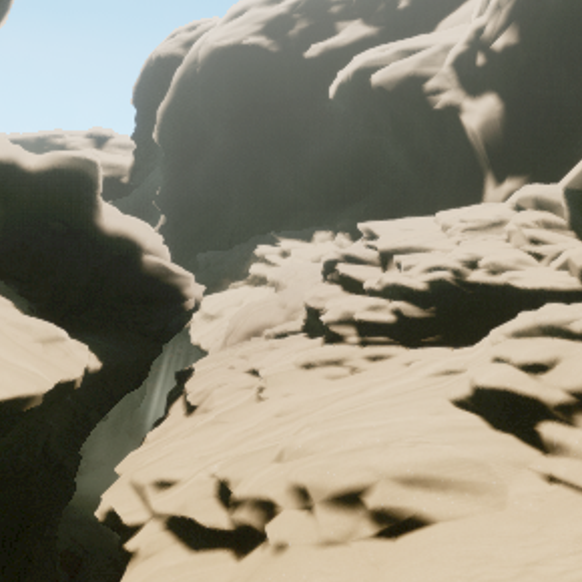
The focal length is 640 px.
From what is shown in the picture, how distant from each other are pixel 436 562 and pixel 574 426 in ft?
11.0

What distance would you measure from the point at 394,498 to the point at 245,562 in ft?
6.90

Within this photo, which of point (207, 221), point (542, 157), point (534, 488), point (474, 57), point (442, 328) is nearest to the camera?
point (534, 488)

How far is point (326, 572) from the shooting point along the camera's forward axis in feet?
26.4

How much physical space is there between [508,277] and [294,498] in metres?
8.12

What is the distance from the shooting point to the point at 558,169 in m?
31.2

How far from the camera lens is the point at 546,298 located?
48.6 ft

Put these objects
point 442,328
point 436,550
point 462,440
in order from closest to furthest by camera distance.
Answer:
1. point 436,550
2. point 462,440
3. point 442,328

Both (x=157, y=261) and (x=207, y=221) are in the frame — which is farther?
(x=207, y=221)

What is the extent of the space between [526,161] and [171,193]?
48.3 metres

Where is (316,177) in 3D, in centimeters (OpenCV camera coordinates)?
(173, -896, 4974)

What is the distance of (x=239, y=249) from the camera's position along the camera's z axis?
52.2 m

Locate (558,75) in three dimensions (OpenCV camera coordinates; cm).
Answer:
(1310, -1106, 3370)

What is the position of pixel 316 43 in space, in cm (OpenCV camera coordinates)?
(229, -2275, 5695)

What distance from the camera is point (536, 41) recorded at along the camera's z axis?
33.7 meters

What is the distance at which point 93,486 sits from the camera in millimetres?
33236

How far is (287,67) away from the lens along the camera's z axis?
57336 millimetres

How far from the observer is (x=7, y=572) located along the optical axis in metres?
15.7

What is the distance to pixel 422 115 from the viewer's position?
39.3 meters

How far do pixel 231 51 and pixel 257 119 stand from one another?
1003cm

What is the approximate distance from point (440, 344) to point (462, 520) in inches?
272

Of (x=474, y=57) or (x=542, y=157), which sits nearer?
(x=542, y=157)

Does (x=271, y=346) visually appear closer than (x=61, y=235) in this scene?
Yes
